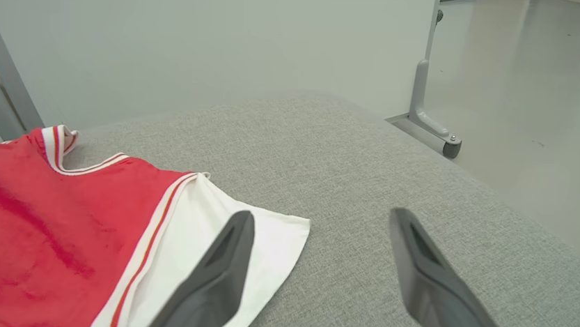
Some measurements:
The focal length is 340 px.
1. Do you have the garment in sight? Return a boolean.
True
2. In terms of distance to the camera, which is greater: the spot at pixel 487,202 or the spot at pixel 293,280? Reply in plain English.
In this photo, of the spot at pixel 487,202 and the spot at pixel 293,280, the more distant one is the spot at pixel 487,202.
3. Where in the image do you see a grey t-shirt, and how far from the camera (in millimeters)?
I can't see the grey t-shirt here.
